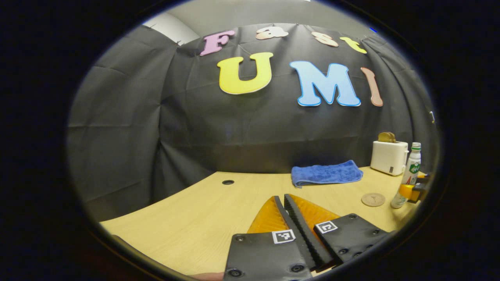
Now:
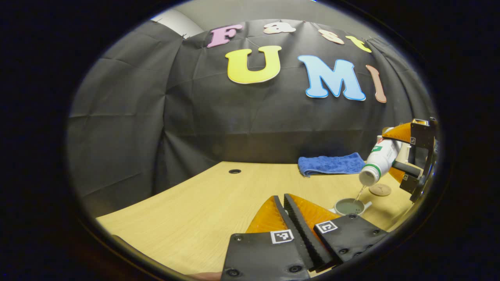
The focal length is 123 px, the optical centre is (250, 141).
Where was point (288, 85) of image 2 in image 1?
[280, 94]
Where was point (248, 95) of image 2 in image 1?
[240, 106]
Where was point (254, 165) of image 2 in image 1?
[247, 175]
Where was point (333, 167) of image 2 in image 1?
[326, 177]
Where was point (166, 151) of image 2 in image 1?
[163, 161]
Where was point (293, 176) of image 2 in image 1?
[285, 186]
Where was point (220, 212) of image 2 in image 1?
[211, 223]
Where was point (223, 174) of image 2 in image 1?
[217, 184]
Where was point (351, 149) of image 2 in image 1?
[346, 157]
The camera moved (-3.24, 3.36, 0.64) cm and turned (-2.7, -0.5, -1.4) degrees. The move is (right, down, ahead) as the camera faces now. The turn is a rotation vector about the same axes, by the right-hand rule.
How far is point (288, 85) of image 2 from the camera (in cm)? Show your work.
Match in image 1: (280, 94)
Lens distortion: too large to triangulate
Depth by eye: about 57.5 cm
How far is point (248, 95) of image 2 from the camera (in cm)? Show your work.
Match in image 1: (240, 106)
Lens distortion: too large to triangulate
Depth by eye: about 62.5 cm
